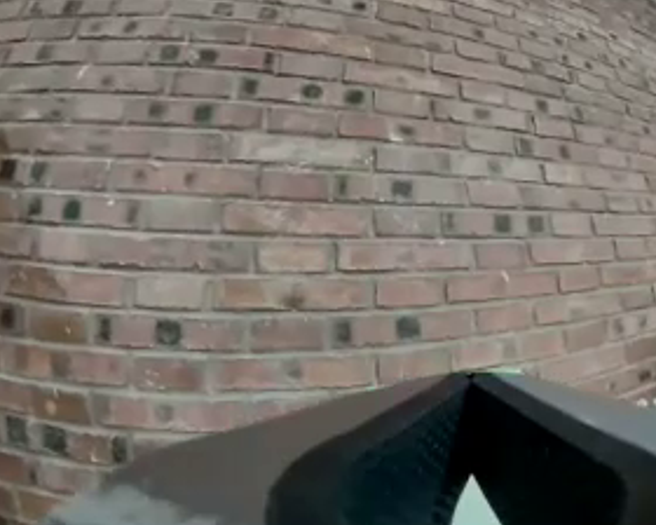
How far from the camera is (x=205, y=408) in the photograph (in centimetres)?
54.0

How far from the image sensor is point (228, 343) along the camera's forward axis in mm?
555

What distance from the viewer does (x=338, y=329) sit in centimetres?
56.4

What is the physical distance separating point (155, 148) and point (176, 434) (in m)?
0.43

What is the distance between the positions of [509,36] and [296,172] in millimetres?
623

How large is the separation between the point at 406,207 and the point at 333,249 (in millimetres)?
143

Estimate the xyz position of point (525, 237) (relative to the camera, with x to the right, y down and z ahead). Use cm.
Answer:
(36.9, -3.7, 59.7)

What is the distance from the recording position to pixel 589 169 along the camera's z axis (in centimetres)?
62.6

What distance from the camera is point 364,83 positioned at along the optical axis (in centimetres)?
62.0

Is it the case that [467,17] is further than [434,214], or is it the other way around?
[467,17]

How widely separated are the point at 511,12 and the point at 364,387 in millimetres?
932

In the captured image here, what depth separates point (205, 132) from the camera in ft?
1.95

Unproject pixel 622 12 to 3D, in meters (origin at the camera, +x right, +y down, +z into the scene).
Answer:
(0.958, -0.859, 0.725)

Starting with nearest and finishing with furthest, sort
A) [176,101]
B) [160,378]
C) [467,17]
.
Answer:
[160,378]
[176,101]
[467,17]

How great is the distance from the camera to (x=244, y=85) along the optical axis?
60.6cm

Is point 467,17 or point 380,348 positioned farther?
point 467,17

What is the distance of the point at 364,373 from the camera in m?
0.56

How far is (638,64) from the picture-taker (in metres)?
0.69

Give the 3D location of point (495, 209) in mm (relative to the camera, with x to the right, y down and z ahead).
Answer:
(307, -93, 601)

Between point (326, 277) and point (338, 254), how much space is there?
0.135 feet

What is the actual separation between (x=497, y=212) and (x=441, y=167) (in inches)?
5.46

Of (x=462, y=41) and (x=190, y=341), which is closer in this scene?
(x=190, y=341)

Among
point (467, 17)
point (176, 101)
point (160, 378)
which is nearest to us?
point (160, 378)
